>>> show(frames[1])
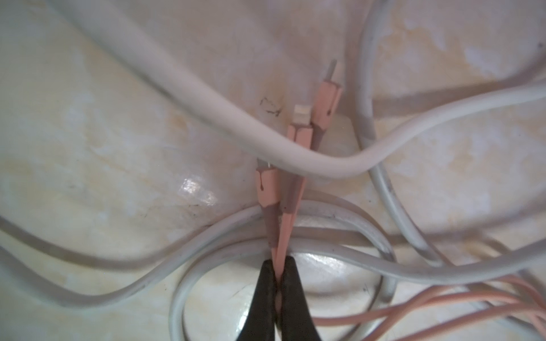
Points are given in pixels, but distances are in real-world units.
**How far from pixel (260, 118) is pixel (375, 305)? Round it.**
11cm

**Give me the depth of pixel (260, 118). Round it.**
8cm

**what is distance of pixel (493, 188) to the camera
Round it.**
9cm

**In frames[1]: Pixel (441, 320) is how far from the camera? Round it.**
11cm

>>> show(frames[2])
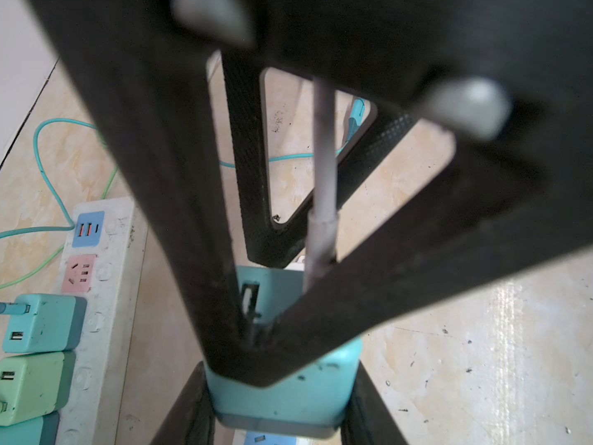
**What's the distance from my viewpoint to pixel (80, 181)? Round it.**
33cm

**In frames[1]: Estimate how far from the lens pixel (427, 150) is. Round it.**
8cm

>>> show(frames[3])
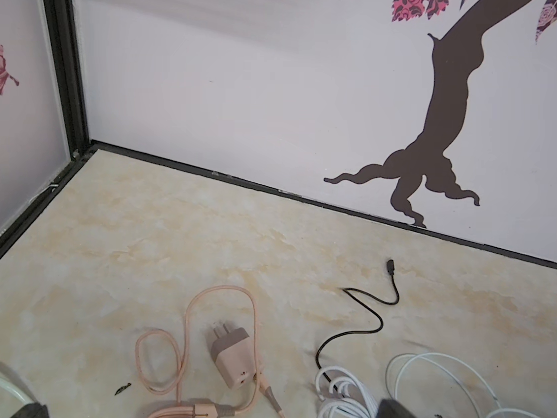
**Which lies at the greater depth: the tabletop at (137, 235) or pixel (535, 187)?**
Pixel (535, 187)

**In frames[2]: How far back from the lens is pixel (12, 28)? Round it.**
40cm

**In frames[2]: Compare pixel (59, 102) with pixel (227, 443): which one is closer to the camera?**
Pixel (227, 443)

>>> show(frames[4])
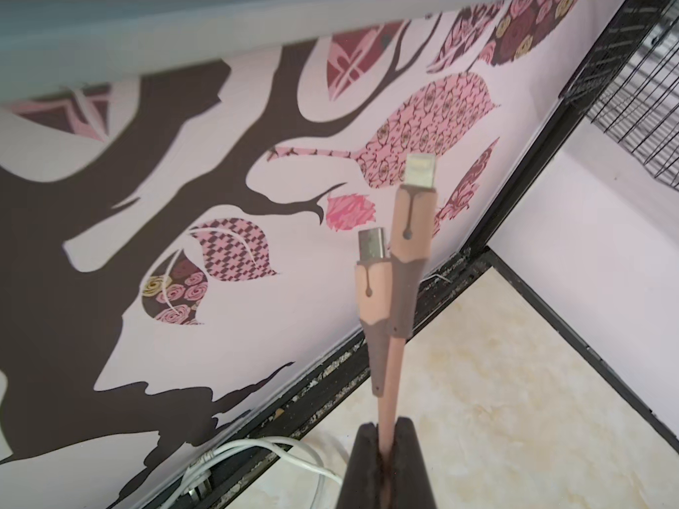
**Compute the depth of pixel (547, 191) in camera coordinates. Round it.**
49cm

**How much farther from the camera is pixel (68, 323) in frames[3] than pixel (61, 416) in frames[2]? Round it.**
12cm

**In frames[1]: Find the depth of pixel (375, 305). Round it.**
11cm

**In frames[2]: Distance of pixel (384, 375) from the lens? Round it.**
21cm

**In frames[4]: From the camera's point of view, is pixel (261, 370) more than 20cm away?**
Yep

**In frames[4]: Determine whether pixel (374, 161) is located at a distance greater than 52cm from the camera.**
Nope

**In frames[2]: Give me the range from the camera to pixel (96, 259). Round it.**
25cm

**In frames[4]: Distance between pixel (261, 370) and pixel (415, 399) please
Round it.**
21cm

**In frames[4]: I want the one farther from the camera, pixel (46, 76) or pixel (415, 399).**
Pixel (415, 399)

